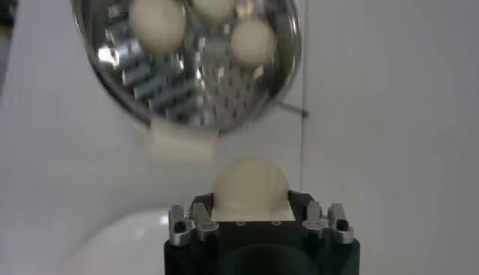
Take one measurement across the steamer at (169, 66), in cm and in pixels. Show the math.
Physical span ≈ 26.9 cm
Edge pixels: (92, 66), (298, 66)
Span in the image = 298 − 92 = 206 px
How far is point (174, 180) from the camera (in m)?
0.492
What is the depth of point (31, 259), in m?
0.396
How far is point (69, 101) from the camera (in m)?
0.437
